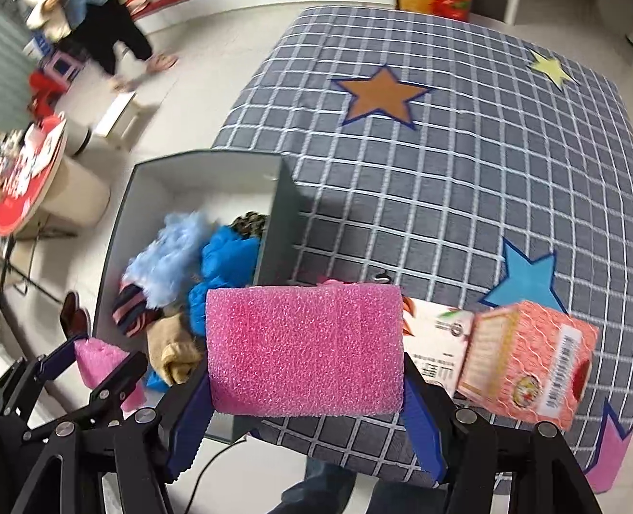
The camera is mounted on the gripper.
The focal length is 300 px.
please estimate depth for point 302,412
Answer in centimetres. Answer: Approx. 9.5 centimetres.
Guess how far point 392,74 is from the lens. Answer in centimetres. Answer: Approx. 40.3 centimetres.
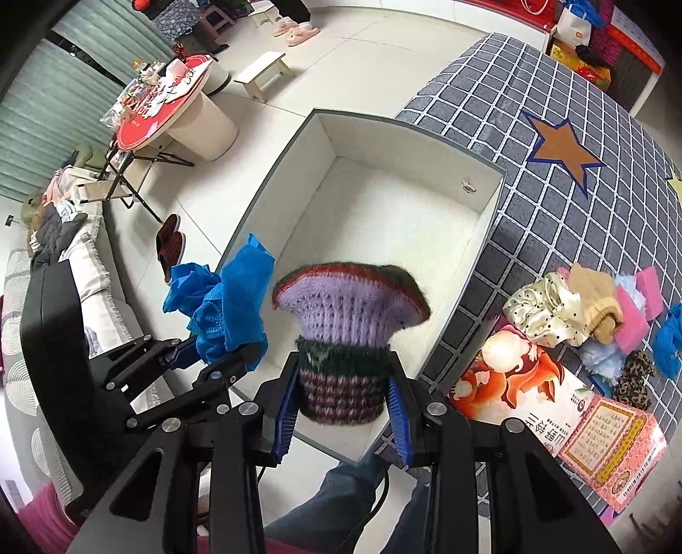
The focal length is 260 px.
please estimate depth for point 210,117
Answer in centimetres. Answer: Approx. 94.5 centimetres.
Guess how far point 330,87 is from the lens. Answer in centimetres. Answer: Approx. 103.9 centimetres.
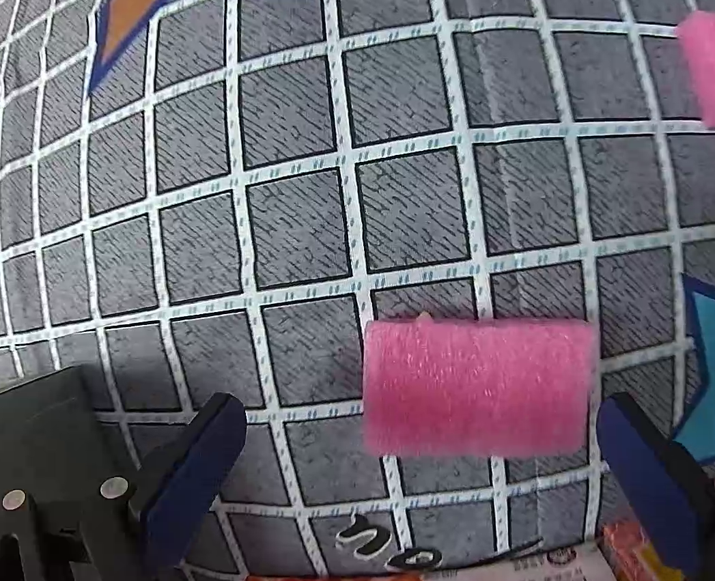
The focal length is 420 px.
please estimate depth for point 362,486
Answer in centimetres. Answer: Approx. 16.9 centimetres.
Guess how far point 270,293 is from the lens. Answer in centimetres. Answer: Approx. 16.5 centimetres.
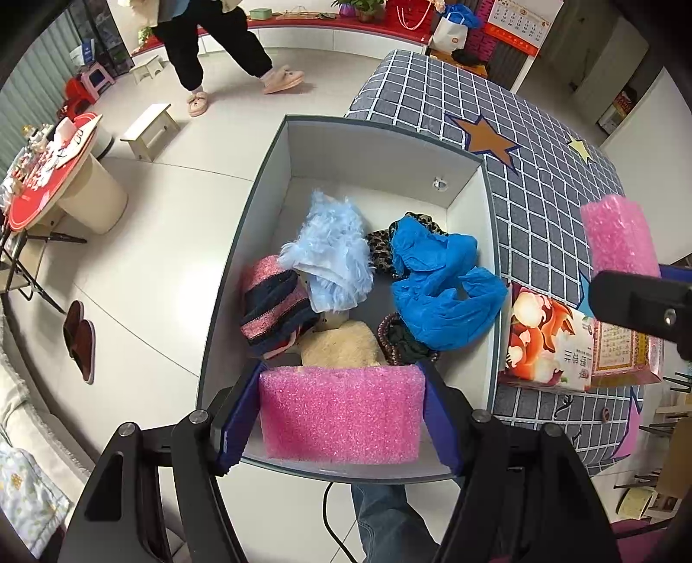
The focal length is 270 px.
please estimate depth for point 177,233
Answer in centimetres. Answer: Approx. 88.9 centimetres.
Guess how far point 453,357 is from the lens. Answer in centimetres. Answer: Approx. 23.2 centimetres.
